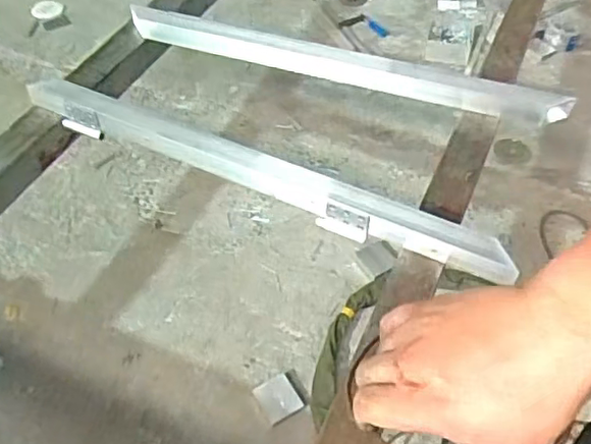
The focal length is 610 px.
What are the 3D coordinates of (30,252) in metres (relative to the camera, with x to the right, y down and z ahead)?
(-0.710, 0.080, 1.642)

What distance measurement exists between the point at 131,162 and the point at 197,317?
22.76 inches

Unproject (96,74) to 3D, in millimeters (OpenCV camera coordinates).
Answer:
(-478, -353, 1473)

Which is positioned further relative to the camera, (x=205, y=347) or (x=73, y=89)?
(x=205, y=347)

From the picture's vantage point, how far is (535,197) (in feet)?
5.993

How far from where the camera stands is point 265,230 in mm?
1665

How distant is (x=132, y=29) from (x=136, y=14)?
0.034 meters

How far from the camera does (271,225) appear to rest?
167.2 cm

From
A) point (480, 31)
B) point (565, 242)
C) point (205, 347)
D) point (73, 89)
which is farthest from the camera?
point (480, 31)

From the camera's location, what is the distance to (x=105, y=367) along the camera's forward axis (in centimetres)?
140.9

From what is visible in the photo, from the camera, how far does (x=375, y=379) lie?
0.349 m

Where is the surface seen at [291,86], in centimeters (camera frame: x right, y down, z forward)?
(-1.2, -45.9, 207.2)

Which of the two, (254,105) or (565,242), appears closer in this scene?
(565,242)

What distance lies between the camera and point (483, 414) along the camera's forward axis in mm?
303

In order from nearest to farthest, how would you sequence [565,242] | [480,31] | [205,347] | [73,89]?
[73,89] < [205,347] < [565,242] < [480,31]

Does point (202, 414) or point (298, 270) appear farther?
point (298, 270)

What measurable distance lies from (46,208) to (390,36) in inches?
57.28

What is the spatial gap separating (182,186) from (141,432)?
73.3 cm

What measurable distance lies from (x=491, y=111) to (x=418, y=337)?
3.622 ft

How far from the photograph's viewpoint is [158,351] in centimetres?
144.6

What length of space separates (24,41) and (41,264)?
0.969 m

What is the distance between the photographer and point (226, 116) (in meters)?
2.048

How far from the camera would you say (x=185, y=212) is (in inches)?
70.78
